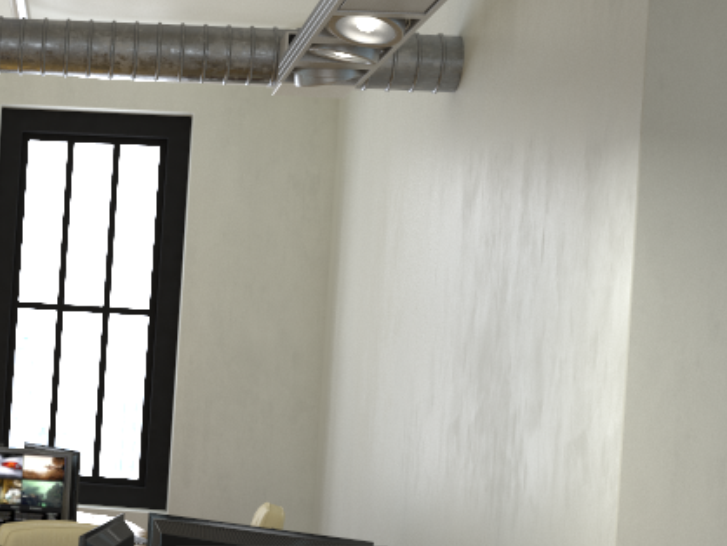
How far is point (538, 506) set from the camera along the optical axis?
7130 mm

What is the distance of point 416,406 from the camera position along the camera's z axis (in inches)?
377

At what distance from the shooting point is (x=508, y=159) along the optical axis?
26.4ft

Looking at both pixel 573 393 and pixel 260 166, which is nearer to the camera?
pixel 573 393

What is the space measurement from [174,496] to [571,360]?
6.48 metres

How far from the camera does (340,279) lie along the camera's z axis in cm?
1251

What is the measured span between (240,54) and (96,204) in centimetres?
1189

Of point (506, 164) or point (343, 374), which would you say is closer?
point (506, 164)

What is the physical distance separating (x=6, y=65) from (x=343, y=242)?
168 inches

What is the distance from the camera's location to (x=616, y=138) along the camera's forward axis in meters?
6.57

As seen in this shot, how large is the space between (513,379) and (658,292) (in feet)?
4.84

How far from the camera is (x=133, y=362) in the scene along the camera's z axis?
20.6 metres

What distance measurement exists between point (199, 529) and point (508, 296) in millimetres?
3039

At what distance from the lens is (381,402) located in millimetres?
10567

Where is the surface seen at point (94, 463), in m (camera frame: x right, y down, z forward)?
(-2.18, 1.60, 12.96)

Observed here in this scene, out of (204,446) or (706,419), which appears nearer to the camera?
(706,419)

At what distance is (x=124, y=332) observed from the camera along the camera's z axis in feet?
67.5

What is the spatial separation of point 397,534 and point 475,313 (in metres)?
1.98

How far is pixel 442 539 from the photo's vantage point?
8.71m

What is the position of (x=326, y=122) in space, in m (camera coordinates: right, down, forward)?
(-0.31, -1.23, 13.17)

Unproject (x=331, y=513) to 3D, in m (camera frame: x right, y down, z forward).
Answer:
(-0.23, 1.82, 12.09)

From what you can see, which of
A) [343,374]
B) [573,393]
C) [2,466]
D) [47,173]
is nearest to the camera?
[573,393]

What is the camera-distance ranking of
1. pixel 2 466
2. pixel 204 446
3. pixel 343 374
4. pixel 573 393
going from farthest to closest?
pixel 204 446 > pixel 343 374 > pixel 2 466 > pixel 573 393
